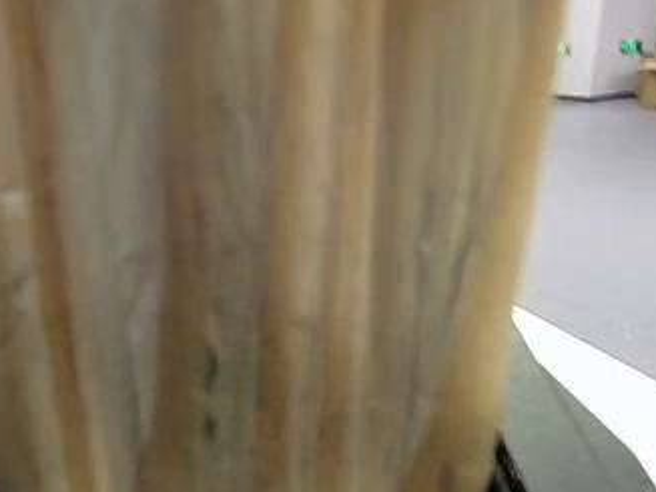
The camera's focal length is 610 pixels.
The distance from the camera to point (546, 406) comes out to 67 millimetres.
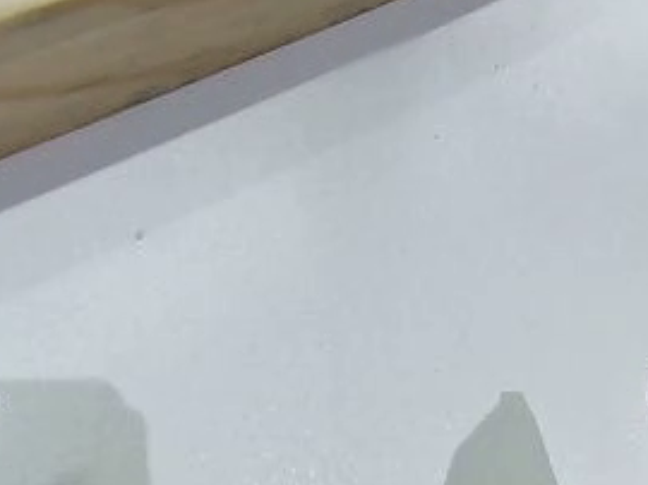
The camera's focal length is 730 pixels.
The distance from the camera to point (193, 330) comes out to 122 millimetres.
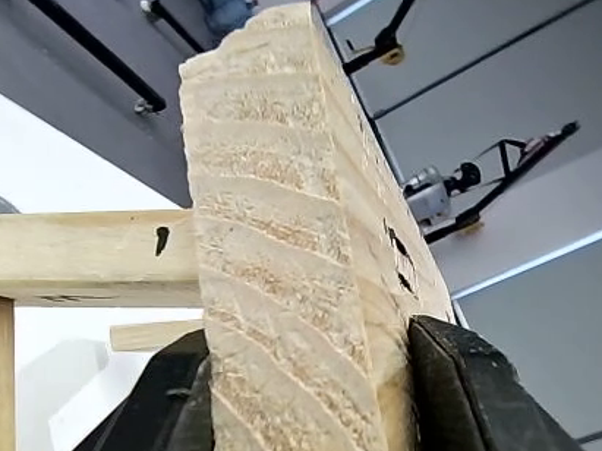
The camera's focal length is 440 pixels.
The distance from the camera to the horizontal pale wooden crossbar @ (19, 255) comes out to 116 millimetres.
